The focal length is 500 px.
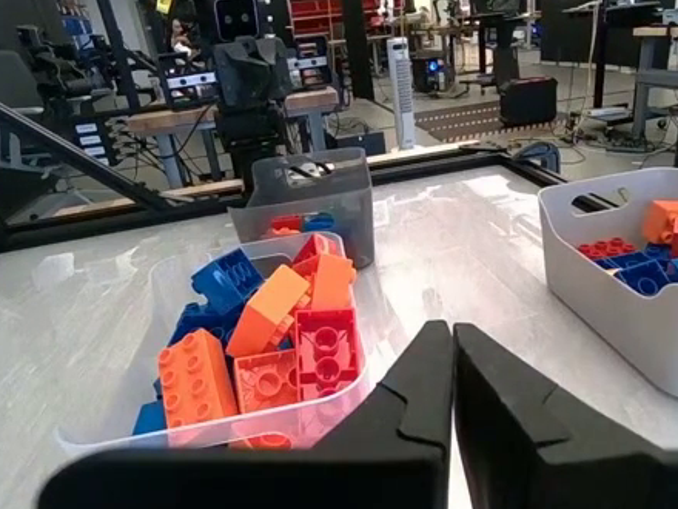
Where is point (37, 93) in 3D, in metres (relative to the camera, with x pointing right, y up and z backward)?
(-1.480, 0.797, -2.672)

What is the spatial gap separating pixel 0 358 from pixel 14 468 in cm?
16.1

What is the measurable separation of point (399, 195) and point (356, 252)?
20.4 centimetres

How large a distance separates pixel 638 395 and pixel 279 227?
343mm

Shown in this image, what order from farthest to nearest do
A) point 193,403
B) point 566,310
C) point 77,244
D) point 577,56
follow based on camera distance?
point 577,56 > point 77,244 > point 566,310 > point 193,403

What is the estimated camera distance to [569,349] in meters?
0.326

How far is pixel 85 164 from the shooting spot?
0.746 meters

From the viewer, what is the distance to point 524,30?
13.092 feet

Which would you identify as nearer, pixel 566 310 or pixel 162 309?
pixel 566 310

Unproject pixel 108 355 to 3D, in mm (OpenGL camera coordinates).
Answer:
(-186, -83, -430)

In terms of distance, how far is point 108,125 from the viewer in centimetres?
252.5

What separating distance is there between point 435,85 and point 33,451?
169.46 inches

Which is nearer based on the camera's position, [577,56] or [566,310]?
[566,310]

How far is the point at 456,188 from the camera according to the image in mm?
662

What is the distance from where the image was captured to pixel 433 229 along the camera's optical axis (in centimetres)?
55.3

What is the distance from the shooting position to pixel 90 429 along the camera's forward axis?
34.8 cm

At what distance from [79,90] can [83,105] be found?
72 millimetres

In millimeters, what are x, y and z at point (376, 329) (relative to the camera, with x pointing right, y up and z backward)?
(31, -59, -393)

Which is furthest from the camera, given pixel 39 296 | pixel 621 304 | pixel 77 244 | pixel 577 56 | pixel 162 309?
pixel 577 56

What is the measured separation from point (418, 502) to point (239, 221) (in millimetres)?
475

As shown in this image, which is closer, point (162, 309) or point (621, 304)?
point (621, 304)

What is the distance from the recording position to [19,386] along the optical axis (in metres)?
0.410

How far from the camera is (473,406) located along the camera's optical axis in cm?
8.0
